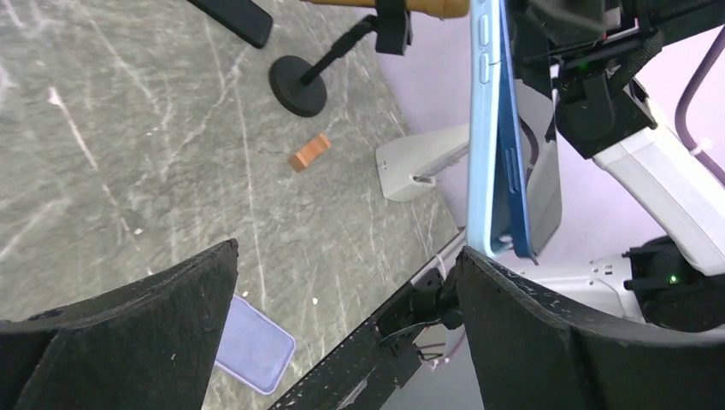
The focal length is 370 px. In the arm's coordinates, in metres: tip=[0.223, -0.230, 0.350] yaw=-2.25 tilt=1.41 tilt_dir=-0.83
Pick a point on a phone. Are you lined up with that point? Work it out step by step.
Phone: pixel (529, 72)
Spot straight below the gripper: (135, 332)
Offset right in the picture ~ 0.092 m
Offset up in the picture ~ 0.122 m
Picture right, in the arm's axes = (cos(yaw), sin(yaw)) = (cos(-2.25), sin(-2.25)) = (-0.628, -0.778)
Picture up, in the arm's axes = (-sin(yaw), cos(yaw)) = (0.778, -0.628)
Move = offset right * picture right + offset up * picture up = 0.092 * (-0.628, -0.778) + 0.122 * (0.778, -0.628) = (0.037, -0.148) m
Goal = tip + move = (0.223, -0.230) + (0.037, -0.148) = (0.260, -0.378) m
Length of the move = sqrt(0.037**2 + (-0.148)**2) = 0.153 m
Lined up (within 0.02 m)? 0.153 >= 0.02, so no
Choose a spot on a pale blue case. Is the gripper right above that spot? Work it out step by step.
Pale blue case: pixel (484, 67)
Spot straight below the gripper: (135, 332)
Offset right in the picture ~ 0.016 m
Offset up in the picture ~ 0.063 m
Picture right, in the arm's axes = (cos(yaw), sin(yaw)) = (cos(-2.25), sin(-2.25)) = (-0.628, -0.778)
Picture up, in the arm's axes = (-sin(yaw), cos(yaw)) = (0.778, -0.628)
Move = offset right * picture right + offset up * picture up = 0.016 * (-0.628, -0.778) + 0.063 * (0.778, -0.628) = (0.039, -0.052) m
Goal = tip + move = (0.223, -0.230) + (0.039, -0.052) = (0.262, -0.282) m
Length of the move = sqrt(0.039**2 + (-0.052)**2) = 0.065 m
Lined up (within 0.02 m)? 0.065 >= 0.02, so no
